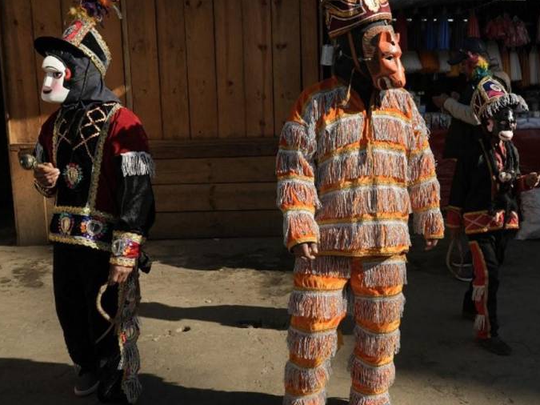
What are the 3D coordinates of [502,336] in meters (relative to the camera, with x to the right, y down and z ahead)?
(1.52, 0.87, 3.91)

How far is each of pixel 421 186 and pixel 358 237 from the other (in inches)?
18.2

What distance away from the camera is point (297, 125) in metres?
2.60

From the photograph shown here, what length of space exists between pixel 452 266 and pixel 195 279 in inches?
87.0

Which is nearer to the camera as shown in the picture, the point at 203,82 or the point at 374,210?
the point at 374,210

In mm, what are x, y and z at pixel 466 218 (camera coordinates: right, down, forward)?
(1242, 104, 3784)

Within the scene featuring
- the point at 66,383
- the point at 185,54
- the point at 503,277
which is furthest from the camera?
the point at 185,54

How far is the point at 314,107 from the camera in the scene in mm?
2624

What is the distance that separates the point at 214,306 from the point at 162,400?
137 centimetres

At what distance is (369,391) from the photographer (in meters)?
2.83

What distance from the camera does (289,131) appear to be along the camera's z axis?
103 inches

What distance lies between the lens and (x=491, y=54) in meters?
6.34

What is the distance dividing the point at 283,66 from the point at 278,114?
49 cm

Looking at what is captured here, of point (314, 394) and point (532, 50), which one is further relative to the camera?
point (532, 50)

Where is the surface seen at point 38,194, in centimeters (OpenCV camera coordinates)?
(-232, -9, 622)

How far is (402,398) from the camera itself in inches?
126

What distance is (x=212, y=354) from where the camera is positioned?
3778 mm

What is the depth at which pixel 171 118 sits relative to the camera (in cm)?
621

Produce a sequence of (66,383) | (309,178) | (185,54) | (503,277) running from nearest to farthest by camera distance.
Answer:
(309,178) < (66,383) < (503,277) < (185,54)

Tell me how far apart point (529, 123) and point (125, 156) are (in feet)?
16.3

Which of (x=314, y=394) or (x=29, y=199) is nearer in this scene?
(x=314, y=394)

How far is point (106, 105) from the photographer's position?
2979mm

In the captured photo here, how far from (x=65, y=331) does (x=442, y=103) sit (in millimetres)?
2996
